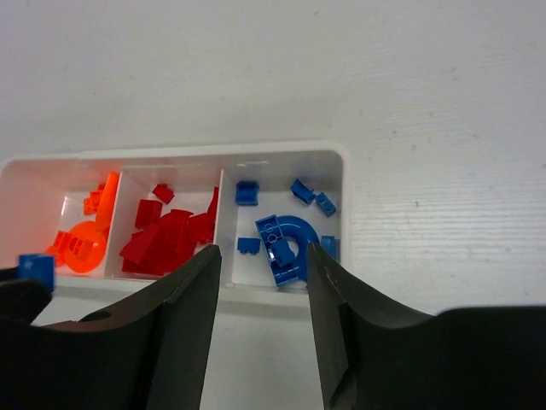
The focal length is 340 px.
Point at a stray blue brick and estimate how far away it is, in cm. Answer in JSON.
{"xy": [322, 201], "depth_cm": 24.6}
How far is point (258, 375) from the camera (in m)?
0.241
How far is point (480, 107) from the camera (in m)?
0.249
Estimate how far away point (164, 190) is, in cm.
28.7
